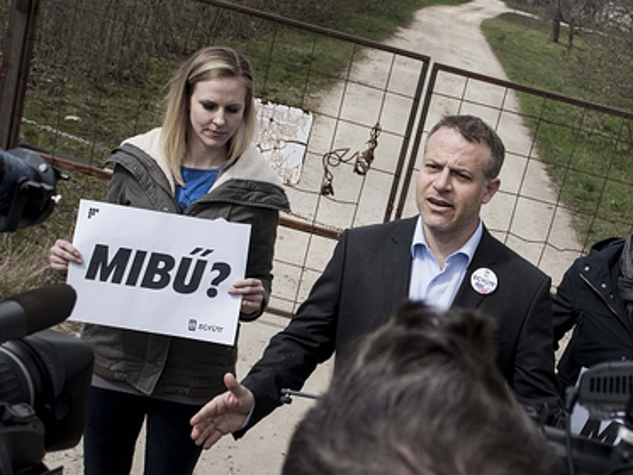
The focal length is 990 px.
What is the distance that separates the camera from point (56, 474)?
1.75 m

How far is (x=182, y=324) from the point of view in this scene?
3211 mm

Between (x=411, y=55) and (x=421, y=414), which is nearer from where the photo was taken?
(x=421, y=414)

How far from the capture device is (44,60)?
8.60m

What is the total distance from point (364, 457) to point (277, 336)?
1.99m

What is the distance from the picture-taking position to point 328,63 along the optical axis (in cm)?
1650

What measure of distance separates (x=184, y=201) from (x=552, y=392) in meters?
1.36

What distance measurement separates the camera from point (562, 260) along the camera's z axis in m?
9.00

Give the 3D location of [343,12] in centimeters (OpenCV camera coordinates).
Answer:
(75, -615, 2722)

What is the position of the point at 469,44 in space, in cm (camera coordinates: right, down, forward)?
(491, -618, 3173)

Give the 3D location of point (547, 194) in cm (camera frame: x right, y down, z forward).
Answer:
(282, -53, 1204)

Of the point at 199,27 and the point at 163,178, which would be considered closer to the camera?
the point at 163,178

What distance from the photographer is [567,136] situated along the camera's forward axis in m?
16.1

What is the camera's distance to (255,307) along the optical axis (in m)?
3.27

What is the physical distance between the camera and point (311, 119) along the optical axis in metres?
6.02

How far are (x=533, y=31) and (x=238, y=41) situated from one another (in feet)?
122

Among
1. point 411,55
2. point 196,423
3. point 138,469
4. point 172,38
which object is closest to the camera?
point 196,423

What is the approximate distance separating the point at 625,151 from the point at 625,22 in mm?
6173

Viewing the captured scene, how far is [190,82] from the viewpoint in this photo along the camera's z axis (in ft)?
10.6

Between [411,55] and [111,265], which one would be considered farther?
[411,55]

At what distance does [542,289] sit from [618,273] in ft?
2.83

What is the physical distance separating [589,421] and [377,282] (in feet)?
2.69

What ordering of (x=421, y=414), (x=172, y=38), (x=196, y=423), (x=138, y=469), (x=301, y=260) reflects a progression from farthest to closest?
(x=172, y=38) > (x=301, y=260) > (x=138, y=469) > (x=196, y=423) > (x=421, y=414)
